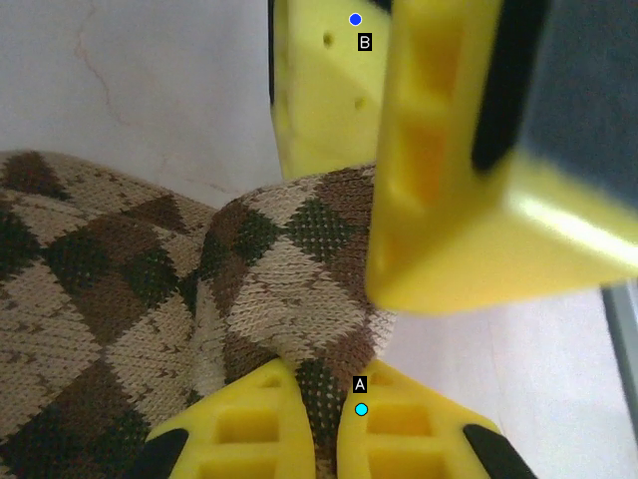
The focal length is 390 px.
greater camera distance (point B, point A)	Point B
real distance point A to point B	8.6 cm
